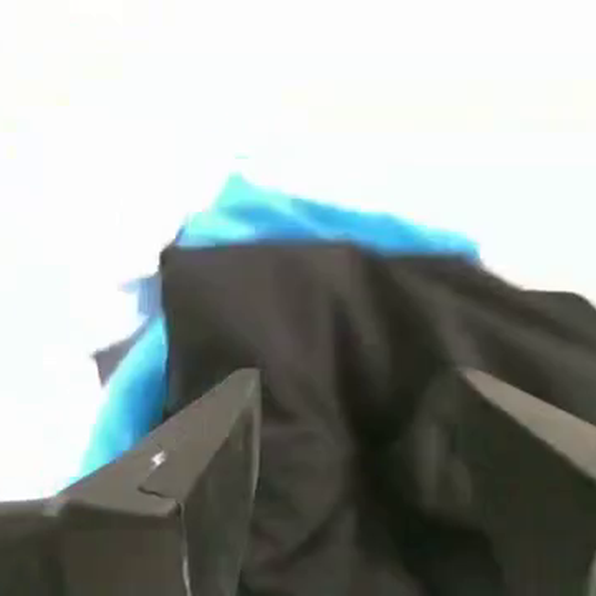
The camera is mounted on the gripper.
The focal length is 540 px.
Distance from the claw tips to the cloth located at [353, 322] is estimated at 0.066 meters.
